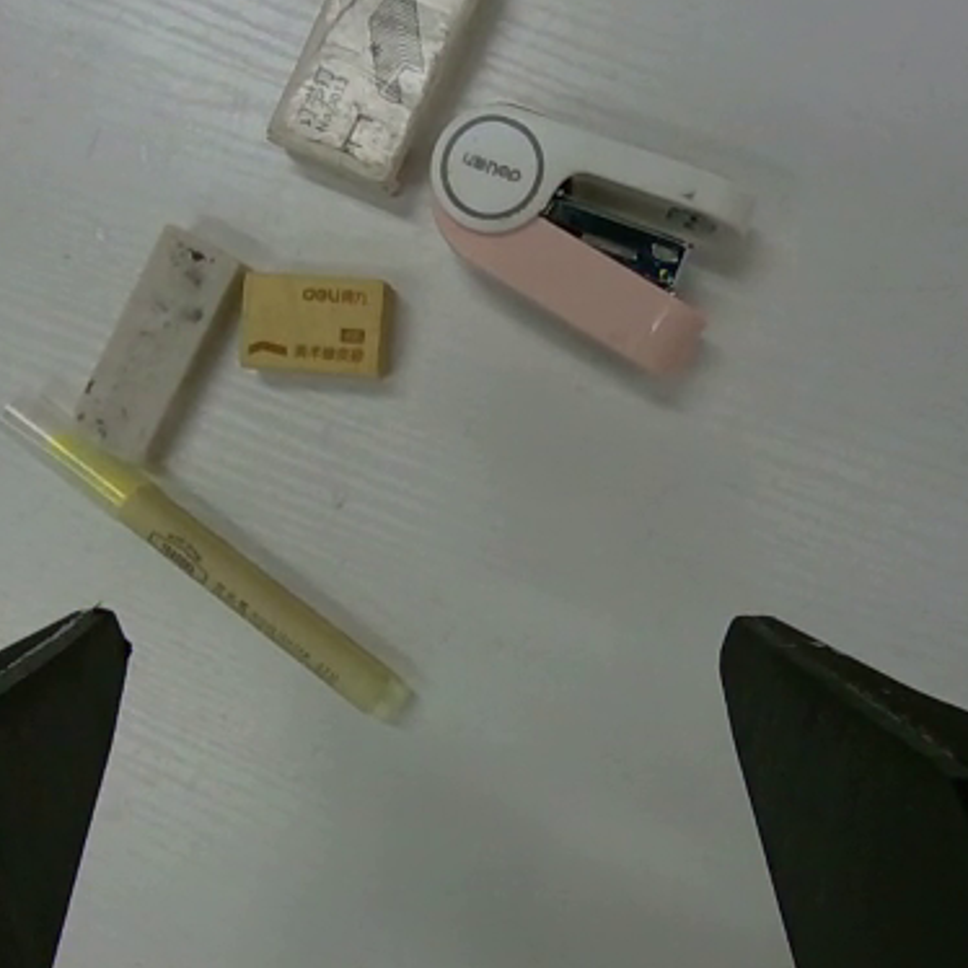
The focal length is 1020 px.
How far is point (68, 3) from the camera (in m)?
0.243
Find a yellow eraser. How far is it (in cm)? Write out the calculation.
Location: (311, 322)
Endpoints: (241, 319), (385, 329)
Span in pixels = √((385 - 241)² + (329 - 319)²) = 144 px
Physical span ≈ 3.3 cm
Distance = focal length · physical span / span in pixels = 1020 · 3.3 / 144 = 23.4 cm
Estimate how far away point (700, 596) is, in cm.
22.9
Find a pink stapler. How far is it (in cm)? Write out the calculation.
Location: (575, 218)
Endpoints: (433, 173), (678, 272)
Span in pixels = √((678 - 433)² + (272 - 173)²) = 264 px
Physical span ≈ 5.4 cm
Distance = focal length · physical span / span in pixels = 1020 · 5.4 / 264 = 20.9 cm
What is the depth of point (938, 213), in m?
0.216
